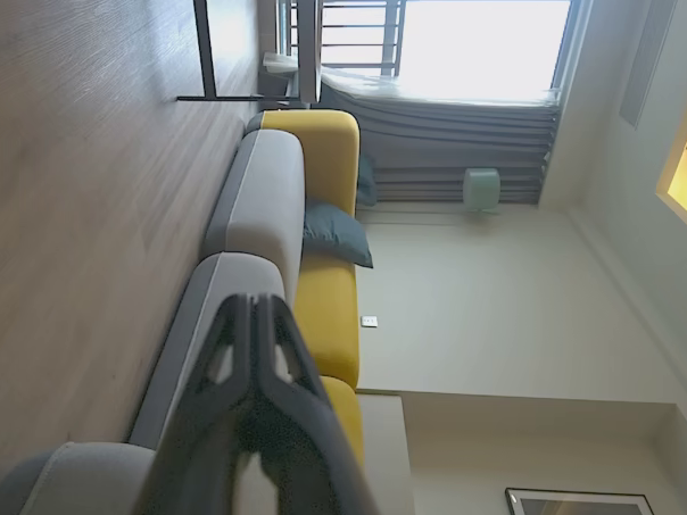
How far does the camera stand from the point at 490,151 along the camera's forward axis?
3.803 m

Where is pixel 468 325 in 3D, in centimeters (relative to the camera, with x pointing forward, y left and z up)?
(295.9, -62.3, -34.7)

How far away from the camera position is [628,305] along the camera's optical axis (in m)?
3.159

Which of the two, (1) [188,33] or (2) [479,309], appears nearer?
(1) [188,33]

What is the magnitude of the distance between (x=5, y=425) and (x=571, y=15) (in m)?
3.755

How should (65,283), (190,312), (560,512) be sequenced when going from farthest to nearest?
(560,512) → (190,312) → (65,283)

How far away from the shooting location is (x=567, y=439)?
8.998 ft

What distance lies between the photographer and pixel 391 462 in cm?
223.6

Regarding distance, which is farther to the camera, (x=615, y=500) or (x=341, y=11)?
(x=341, y=11)

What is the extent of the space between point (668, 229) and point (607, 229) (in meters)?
0.577

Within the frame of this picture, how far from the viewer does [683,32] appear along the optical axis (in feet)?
9.696

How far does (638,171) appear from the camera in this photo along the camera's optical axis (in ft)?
10.837

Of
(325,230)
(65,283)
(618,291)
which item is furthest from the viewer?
(618,291)

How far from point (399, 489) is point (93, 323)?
1444mm

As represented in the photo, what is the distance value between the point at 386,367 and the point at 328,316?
16.73 inches

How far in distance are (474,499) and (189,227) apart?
1.664 meters

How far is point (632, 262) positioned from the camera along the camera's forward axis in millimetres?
3301

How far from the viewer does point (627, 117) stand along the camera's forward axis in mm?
3416

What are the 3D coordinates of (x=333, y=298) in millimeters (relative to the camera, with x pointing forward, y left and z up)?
(2574, 53, -187)

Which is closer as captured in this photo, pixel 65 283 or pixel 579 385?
pixel 65 283

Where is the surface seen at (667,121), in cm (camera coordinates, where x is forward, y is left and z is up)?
(306.4, -166.6, 71.3)

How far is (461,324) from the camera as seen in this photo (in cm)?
295.5

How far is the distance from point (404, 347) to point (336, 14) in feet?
7.158
